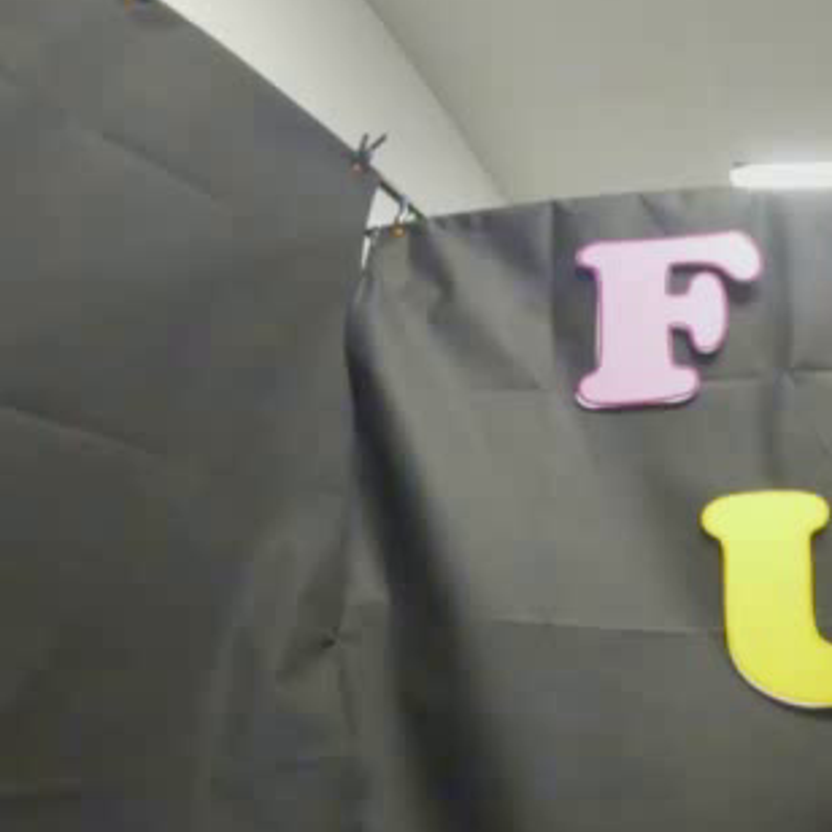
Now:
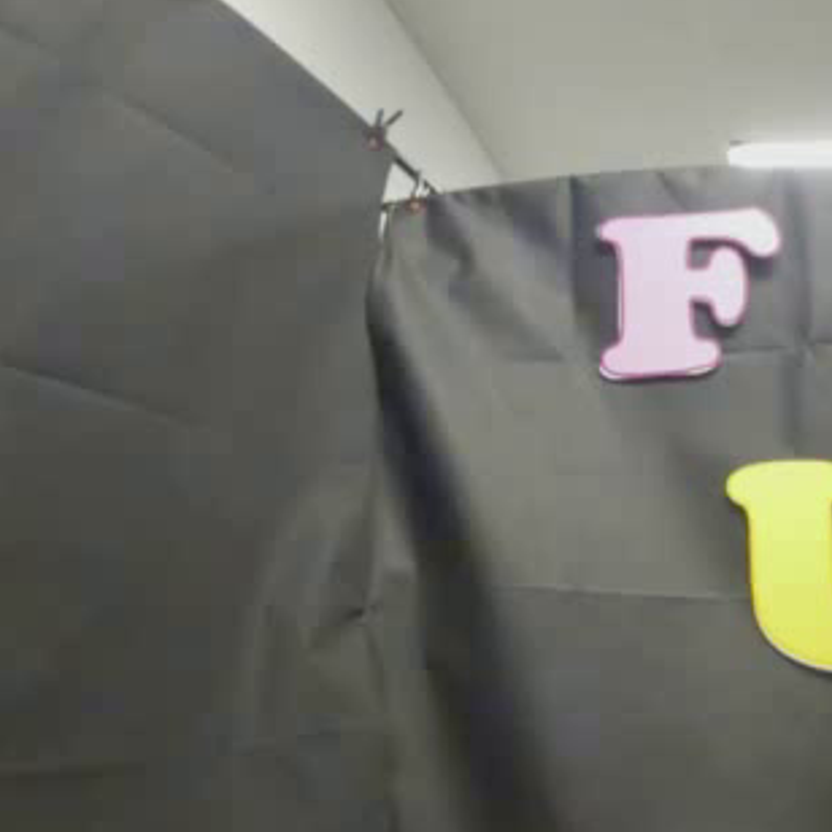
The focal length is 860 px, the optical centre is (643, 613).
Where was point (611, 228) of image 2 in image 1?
[591, 253]
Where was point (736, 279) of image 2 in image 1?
[715, 304]
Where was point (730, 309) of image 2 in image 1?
[709, 335]
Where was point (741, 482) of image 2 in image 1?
[717, 513]
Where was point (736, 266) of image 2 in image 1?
[715, 291]
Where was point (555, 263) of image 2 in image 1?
[535, 289]
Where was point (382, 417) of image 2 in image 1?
[360, 445]
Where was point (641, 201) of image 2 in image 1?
[623, 225]
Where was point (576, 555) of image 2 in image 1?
[548, 587]
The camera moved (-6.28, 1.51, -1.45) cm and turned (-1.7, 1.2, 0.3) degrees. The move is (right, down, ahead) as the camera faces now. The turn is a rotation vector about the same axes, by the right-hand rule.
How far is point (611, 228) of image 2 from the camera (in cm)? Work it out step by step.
Match in image 1: (591, 253)
Lens distortion: too large to triangulate
Estimated depth ≈ 133.9 cm
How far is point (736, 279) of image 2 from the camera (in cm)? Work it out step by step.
Match in image 1: (715, 304)
Lens distortion: too large to triangulate
Estimated depth ≈ 129.6 cm
